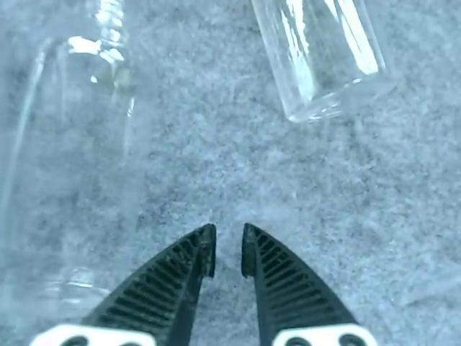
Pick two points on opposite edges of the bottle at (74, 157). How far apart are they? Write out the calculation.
Actual span ~ 5.1 cm
Edge pixels: (12, 151), (141, 165)
Span in the image = sqrt((141 - 12)**2 + (165 - 151)**2) = 130 px
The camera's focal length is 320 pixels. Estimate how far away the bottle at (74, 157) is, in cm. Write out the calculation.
Depth = focal length * actual span / span in the image = 320 * 5.1 / 130 = 12.6 cm
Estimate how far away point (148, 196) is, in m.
0.134
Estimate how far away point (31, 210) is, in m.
0.129
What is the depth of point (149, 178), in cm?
13.5
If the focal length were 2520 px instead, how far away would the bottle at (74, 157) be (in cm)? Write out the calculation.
Depth = focal length * actual span / span in the image = 2520 * 5.1 / 130 = 98.9 cm
